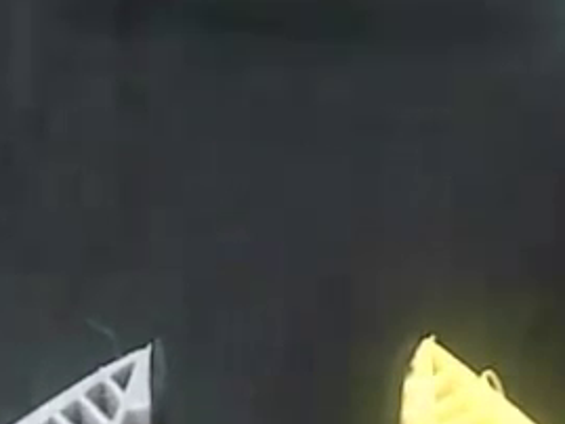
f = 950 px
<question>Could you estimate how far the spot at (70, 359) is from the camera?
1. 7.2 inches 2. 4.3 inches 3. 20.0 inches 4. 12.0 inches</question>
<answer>1</answer>
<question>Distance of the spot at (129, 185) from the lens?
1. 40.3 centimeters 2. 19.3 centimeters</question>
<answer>2</answer>
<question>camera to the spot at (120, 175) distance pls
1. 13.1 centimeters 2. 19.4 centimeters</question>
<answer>2</answer>
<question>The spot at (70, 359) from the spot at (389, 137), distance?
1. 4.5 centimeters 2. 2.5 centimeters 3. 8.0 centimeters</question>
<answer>3</answer>
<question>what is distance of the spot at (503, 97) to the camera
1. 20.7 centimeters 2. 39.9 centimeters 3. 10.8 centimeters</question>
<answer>1</answer>
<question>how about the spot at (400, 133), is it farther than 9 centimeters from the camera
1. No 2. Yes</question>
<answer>2</answer>
